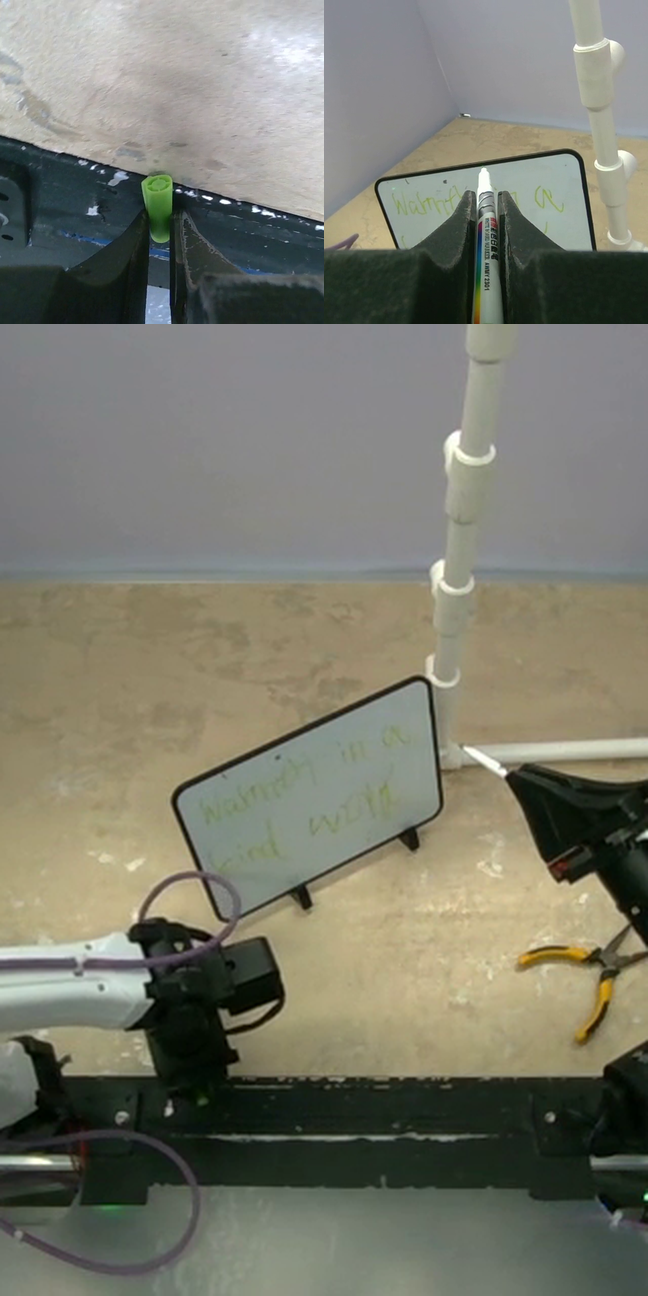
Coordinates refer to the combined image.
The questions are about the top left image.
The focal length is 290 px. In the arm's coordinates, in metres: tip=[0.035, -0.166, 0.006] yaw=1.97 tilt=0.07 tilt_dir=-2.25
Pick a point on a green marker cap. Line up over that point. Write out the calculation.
Green marker cap: at (158, 202)
Where the gripper would land: (166, 209)
Error right in the picture: about -0.003 m
Error up in the picture: about 0.020 m
Picture right, in the arm's axes = (cos(yaw), sin(yaw)) = (cos(1.97), sin(1.97)) = (-0.389, 0.921)
Picture up, in the arm's axes = (-sin(yaw), cos(yaw)) = (-0.921, -0.389)
Move = error right * picture right + error up * picture up = -0.003 * (-0.389, 0.921) + 0.020 * (-0.921, -0.389) = (-0.017, -0.011) m
New position = tip + move = (0.035, -0.166) + (-0.017, -0.011) = (0.018, -0.177) m
Distance to move = sqrt((-0.017)^2 + (-0.011)^2) = 0.02025 m
Already lined up (within 0.02 m)? 0.02025 >= 0.02, so no
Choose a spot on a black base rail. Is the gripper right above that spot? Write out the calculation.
Black base rail: at (295, 229)
Where the gripper would land: (166, 209)
Error right in the picture: about 0.070 m
Error up in the picture: about -0.012 m
Picture right, in the arm's axes = (cos(yaw), sin(yaw)) = (cos(1.97), sin(1.97)) = (-0.389, 0.921)
Picture up, in the arm's axes = (-sin(yaw), cos(yaw)) = (-0.921, -0.389)
Move = error right * picture right + error up * picture up = 0.070 * (-0.389, 0.921) + (-0.012) * (-0.921, -0.389) = (-0.016, 0.069) m
New position = tip + move = (0.035, -0.166) + (-0.016, 0.069) = (0.019, -0.097) m
Distance to move = sqrt((-0.016)^2 + 0.069^2) = 0.071 m
Lined up (within 0.02 m)? 0.071 >= 0.02, so no
